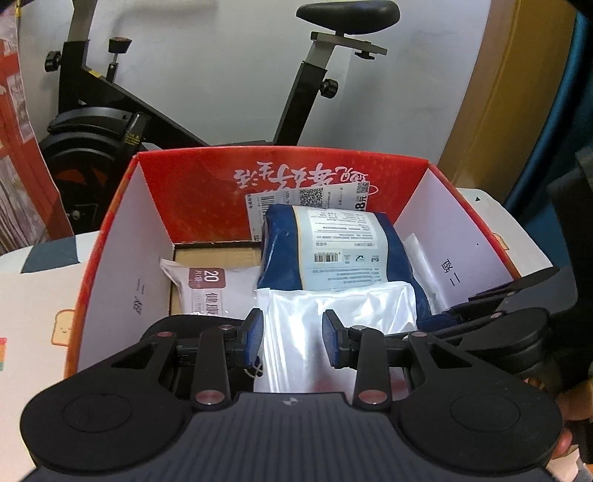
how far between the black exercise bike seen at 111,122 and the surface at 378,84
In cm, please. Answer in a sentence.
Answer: It comes to 75.2 centimetres.
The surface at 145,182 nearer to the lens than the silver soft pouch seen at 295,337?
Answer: no
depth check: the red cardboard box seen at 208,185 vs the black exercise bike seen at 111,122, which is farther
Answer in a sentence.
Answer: The black exercise bike lies farther out.
